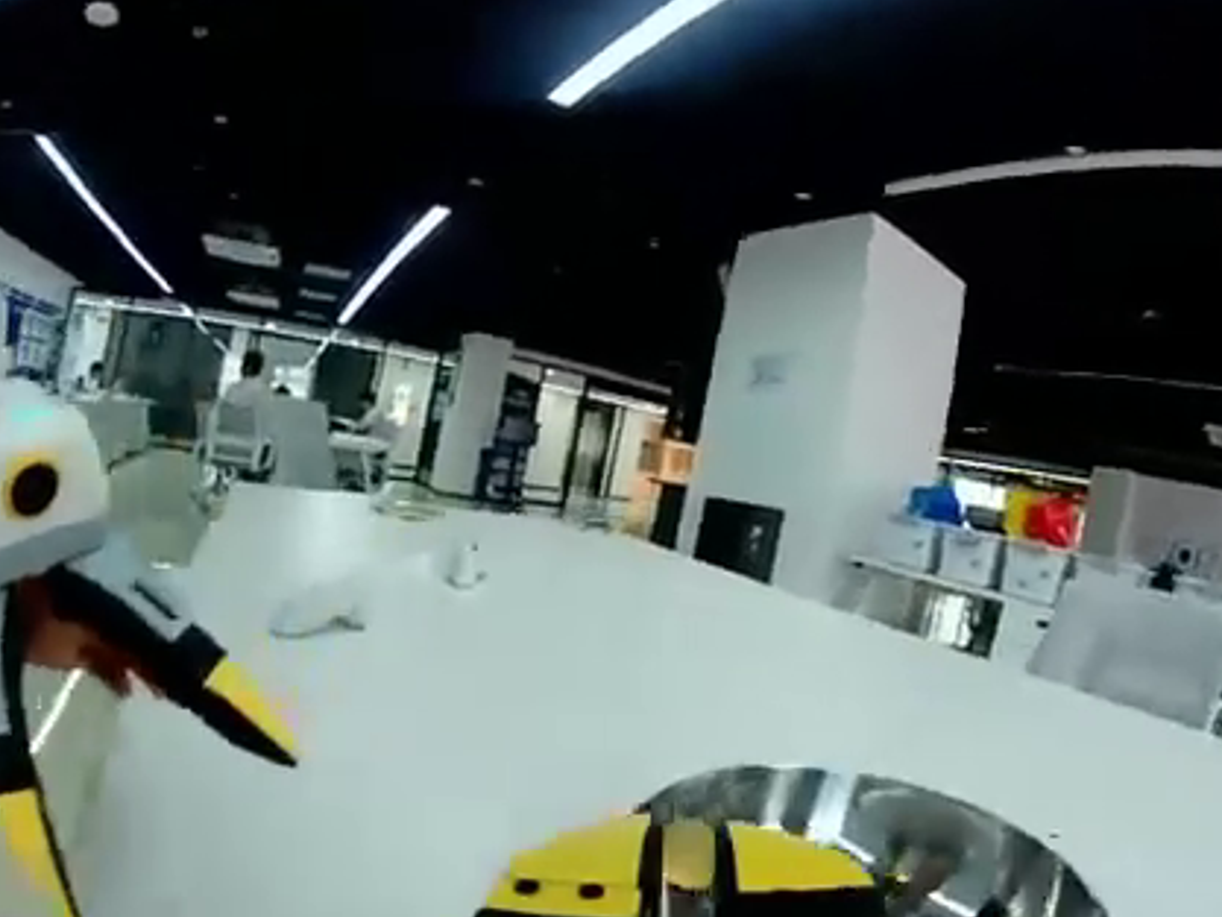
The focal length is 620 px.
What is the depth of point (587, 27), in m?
1.98
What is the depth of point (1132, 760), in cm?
55.8
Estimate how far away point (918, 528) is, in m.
2.61
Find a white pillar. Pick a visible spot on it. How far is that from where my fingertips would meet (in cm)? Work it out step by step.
Where the fingertips would meet: at (731, 777), depth ≈ 12.8 cm
White pillar: at (842, 317), depth ≈ 295.5 cm
Forward = object depth − fingertip depth = 295.5 − 12.8 = 282.7 cm
Right of the fingertips ≈ 81.8 cm
Down from the fingertips ≈ -111.4 cm
Straight-line distance = √(forward² + right² + down²) = √(282.7² + 81.8² + (-111.4)²) = 314.7 cm
